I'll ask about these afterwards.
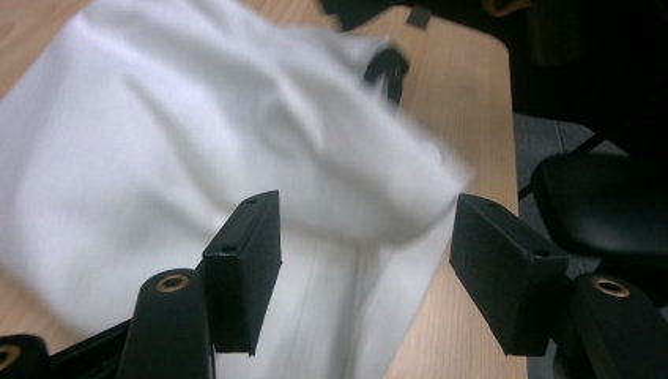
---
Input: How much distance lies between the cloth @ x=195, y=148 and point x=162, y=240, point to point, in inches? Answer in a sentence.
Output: The cloth @ x=195, y=148 and point x=162, y=240 sit about 2 inches from each other.
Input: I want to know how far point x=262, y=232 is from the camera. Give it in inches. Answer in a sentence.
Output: Point x=262, y=232 appears at a camera distance of 3 inches.
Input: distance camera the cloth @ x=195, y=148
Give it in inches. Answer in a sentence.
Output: Looking through the camera, the cloth @ x=195, y=148 is about 7 inches away.
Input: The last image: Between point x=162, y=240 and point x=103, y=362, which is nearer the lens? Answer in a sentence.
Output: Of point x=103, y=362 and point x=162, y=240, the lower depth value goes to point x=103, y=362.
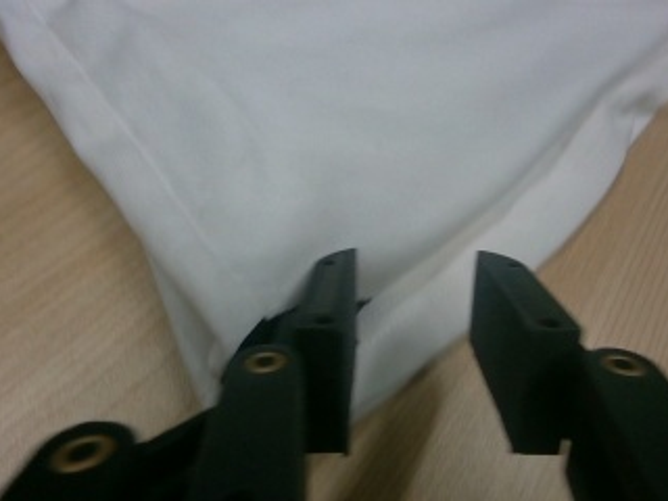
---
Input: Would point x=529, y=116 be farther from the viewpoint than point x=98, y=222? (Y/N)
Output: Y
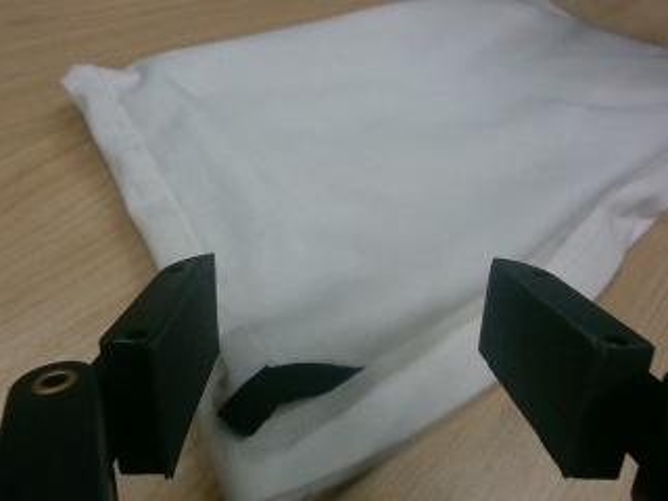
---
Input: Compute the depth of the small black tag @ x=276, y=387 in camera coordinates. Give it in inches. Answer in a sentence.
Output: The small black tag @ x=276, y=387 has a depth from the camera of 4 inches.
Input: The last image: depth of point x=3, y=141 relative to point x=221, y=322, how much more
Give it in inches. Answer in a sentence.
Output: Subtracting the depth of point x=221, y=322 from that of point x=3, y=141 gives 3 inches.
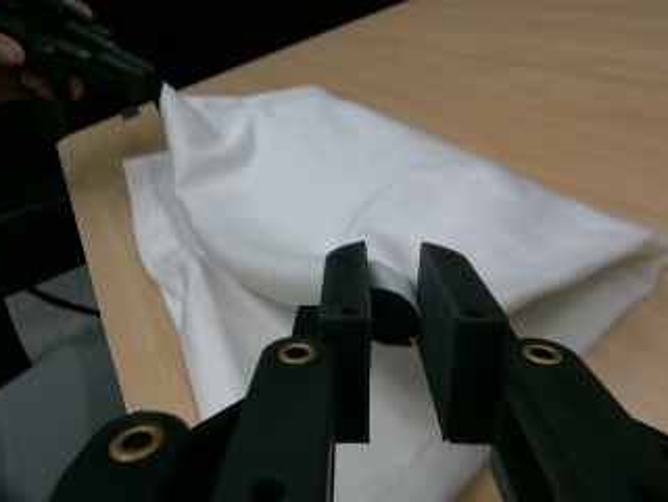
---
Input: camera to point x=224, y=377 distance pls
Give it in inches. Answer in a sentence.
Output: Judging by eye, point x=224, y=377 is 8 inches from the camera.
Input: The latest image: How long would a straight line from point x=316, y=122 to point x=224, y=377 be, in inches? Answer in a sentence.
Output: The distance from point x=316, y=122 to point x=224, y=377 is 8 inches.
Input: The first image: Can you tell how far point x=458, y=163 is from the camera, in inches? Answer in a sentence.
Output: Point x=458, y=163 lies at roughly 9 inches from the camera.
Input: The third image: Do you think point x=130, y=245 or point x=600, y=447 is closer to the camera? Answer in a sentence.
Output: Between point x=130, y=245 and point x=600, y=447, the lens is nearest to point x=600, y=447.
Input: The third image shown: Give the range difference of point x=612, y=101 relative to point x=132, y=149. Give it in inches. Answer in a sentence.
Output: Compared with point x=132, y=149, point x=612, y=101 is farther from the lens by 4 inches.
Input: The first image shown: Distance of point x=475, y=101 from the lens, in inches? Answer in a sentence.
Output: The z-distance from the camera to point x=475, y=101 is 11 inches.
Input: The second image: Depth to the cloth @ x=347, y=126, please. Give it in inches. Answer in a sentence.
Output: From the lens, the cloth @ x=347, y=126 is about 6 inches away.
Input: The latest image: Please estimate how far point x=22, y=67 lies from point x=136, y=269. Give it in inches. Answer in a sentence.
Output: Point x=22, y=67 and point x=136, y=269 sit about 7 inches from each other.
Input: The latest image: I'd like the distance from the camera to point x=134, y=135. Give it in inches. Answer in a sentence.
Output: The estimated depth of point x=134, y=135 from the camera is 20 inches.
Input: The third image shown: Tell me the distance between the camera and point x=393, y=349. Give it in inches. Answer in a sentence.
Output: The depth of point x=393, y=349 is 5 inches.
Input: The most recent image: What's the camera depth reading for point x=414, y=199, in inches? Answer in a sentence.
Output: Point x=414, y=199 lies at roughly 9 inches from the camera.
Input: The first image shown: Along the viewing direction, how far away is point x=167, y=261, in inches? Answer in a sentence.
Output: The estimated depth of point x=167, y=261 from the camera is 6 inches.
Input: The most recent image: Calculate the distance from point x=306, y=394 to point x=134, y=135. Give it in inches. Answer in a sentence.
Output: The distance from point x=306, y=394 to point x=134, y=135 is 20 inches.
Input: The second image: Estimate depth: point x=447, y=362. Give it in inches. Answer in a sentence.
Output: The camera depth at point x=447, y=362 is 5 inches.
